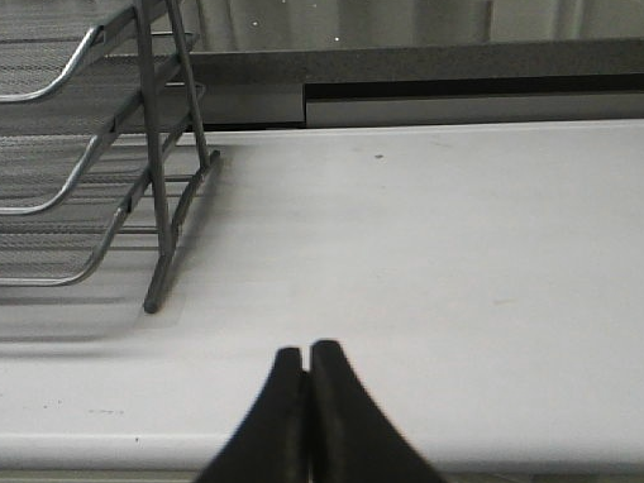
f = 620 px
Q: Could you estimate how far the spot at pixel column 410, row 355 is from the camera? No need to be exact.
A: The spot at pixel column 410, row 355 appears at a camera distance of 39 cm.
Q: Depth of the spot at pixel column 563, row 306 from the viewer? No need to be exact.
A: Along the camera's viewing axis, the spot at pixel column 563, row 306 is 43 cm out.
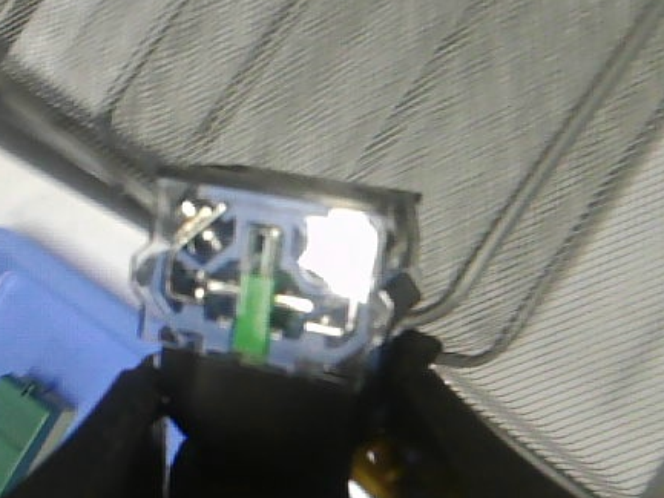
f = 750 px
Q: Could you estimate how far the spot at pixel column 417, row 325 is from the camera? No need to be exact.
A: The spot at pixel column 417, row 325 appears at a camera distance of 39 cm.
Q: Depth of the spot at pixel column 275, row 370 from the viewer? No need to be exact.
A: Along the camera's viewing axis, the spot at pixel column 275, row 370 is 10 cm out.
